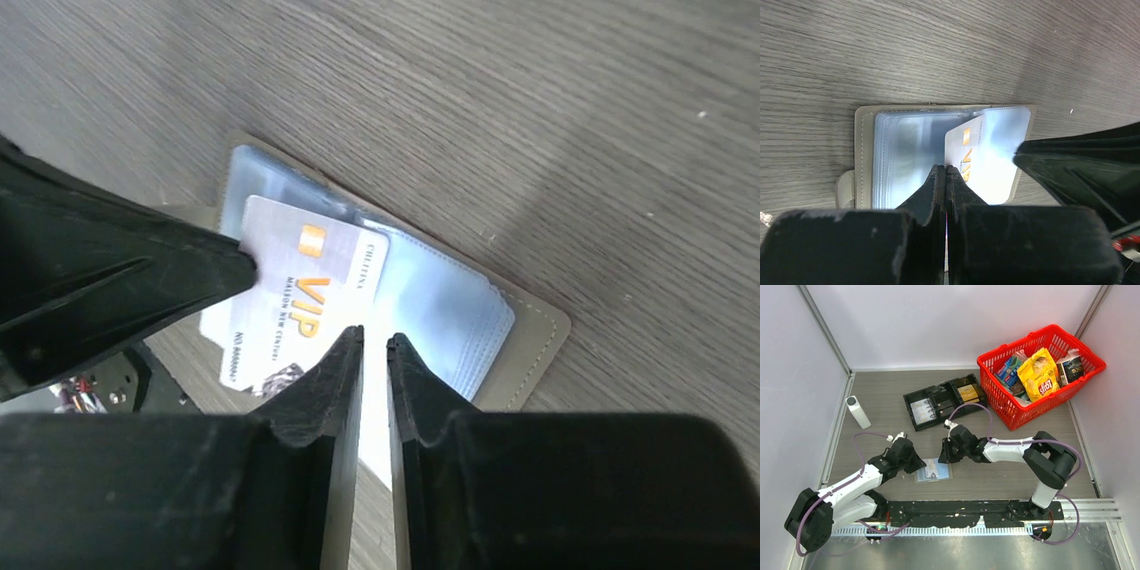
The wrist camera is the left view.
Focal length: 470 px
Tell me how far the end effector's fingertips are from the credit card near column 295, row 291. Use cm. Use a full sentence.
Distance from the claw tips to the credit card near column 295, row 291 is estimated at 4.6 cm.
